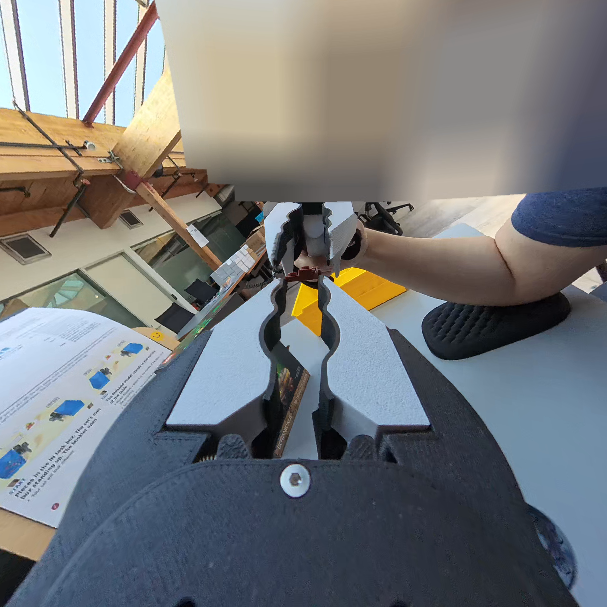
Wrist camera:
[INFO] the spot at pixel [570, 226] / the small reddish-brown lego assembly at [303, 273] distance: 29.8 cm.
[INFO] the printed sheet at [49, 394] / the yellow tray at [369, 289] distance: 60.8 cm.
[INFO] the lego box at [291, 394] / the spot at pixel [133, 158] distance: 525.6 cm.
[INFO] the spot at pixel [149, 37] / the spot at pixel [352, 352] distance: 716.4 cm.
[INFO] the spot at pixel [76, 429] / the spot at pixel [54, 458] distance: 3.9 cm.
